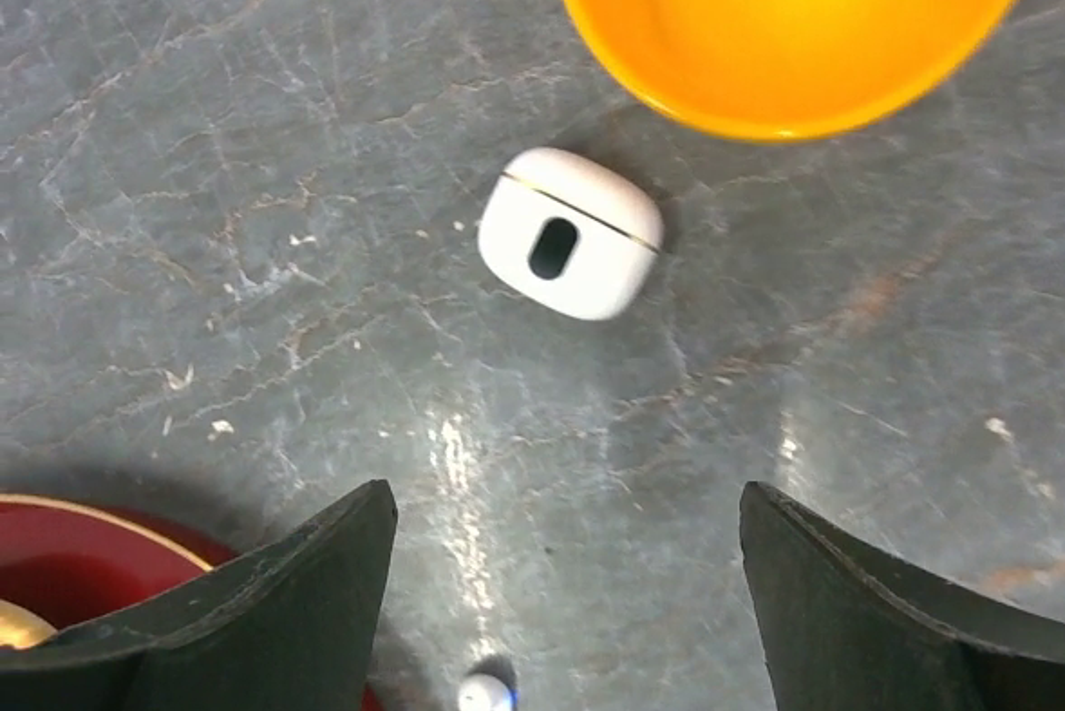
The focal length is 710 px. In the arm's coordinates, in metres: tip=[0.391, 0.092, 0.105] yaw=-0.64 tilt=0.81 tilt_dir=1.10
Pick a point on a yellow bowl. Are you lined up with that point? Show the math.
Yellow bowl: at (742, 51)
Spot straight below the gripper: (615, 443)
Gap right in the picture ~ 0.039 m
Gap up in the picture ~ 0.118 m
Picture right, in the arm's axes = (cos(yaw), sin(yaw)) = (cos(-0.64), sin(-0.64)) = (0.802, -0.597)
Picture up, in the arm's axes = (-sin(yaw), cos(yaw)) = (0.597, 0.802)
Move = gap right * picture right + gap up * picture up = 0.039 * (0.802, -0.597) + 0.118 * (0.597, 0.802) = (0.102, 0.071) m
New position = tip + move = (0.391, 0.092) + (0.102, 0.071) = (0.493, 0.163) m
Length of the move = sqrt(0.102**2 + 0.071**2) = 0.124 m
Lined up (within 0.02 m)? 0.124 >= 0.02, so no
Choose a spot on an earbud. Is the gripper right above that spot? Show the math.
Earbud: at (483, 697)
Spot straight below the gripper: (615, 443)
Gap right in the picture ~ -0.045 m
Gap up in the picture ~ -0.088 m
Picture right, in the arm's axes = (cos(yaw), sin(yaw)) = (cos(-0.64), sin(-0.64)) = (0.802, -0.597)
Picture up, in the arm's axes = (-sin(yaw), cos(yaw)) = (0.597, 0.802)
Move = gap right * picture right + gap up * picture up = -0.045 * (0.802, -0.597) + (-0.088) * (0.597, 0.802) = (-0.089, -0.044) m
New position = tip + move = (0.391, 0.092) + (-0.089, -0.044) = (0.302, 0.048) m
Length of the move = sqrt((-0.089)**2 + (-0.044)**2) = 0.099 m
Lined up (within 0.02 m)? 0.099 >= 0.02, so no
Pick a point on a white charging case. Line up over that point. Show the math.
White charging case: at (568, 232)
Spot straight below the gripper: (615, 443)
Gap right in the picture ~ -0.010 m
Gap up in the picture ~ 0.066 m
Picture right, in the arm's axes = (cos(yaw), sin(yaw)) = (cos(-0.64), sin(-0.64)) = (0.802, -0.597)
Picture up, in the arm's axes = (-sin(yaw), cos(yaw)) = (0.597, 0.802)
Move = gap right * picture right + gap up * picture up = -0.010 * (0.802, -0.597) + 0.066 * (0.597, 0.802) = (0.031, 0.059) m
New position = tip + move = (0.391, 0.092) + (0.031, 0.059) = (0.422, 0.151) m
Length of the move = sqrt(0.031**2 + 0.059**2) = 0.067 m
Already lined up (within 0.02 m)? 0.067 >= 0.02, so no
